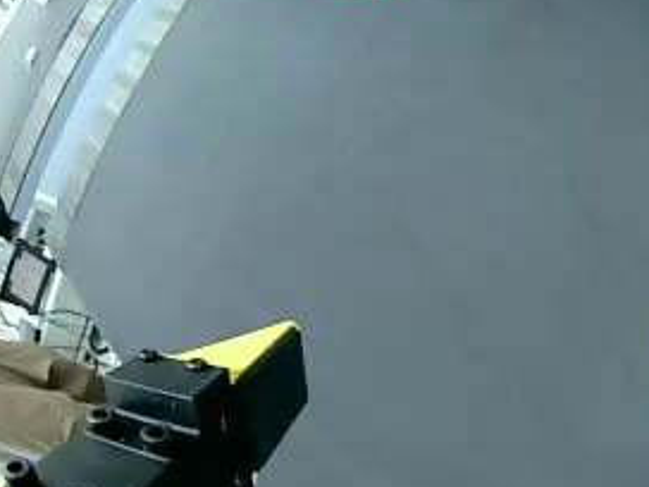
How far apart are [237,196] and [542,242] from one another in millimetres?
398

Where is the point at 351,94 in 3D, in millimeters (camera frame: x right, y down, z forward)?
(30, -181, 596)

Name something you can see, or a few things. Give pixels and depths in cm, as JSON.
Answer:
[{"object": "dark table cloth", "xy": [521, 163], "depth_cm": 45.5}]

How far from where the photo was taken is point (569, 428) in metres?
0.381

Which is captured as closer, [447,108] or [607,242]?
[607,242]

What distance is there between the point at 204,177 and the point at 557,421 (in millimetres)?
552

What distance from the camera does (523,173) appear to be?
45.2 cm

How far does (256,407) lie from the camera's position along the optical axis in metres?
0.107

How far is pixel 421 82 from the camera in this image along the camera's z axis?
54.3 centimetres

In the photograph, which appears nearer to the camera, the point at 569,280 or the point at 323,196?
the point at 569,280

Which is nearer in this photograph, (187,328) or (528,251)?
(528,251)

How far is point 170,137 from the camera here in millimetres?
793

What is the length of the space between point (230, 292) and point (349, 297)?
178 mm

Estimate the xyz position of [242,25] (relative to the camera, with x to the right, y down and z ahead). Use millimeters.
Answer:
(-153, -345, 769)

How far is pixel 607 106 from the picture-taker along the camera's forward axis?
0.415 metres

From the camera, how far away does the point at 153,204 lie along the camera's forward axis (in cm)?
77.5

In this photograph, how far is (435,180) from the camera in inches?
19.88

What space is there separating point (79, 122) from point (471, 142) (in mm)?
1161
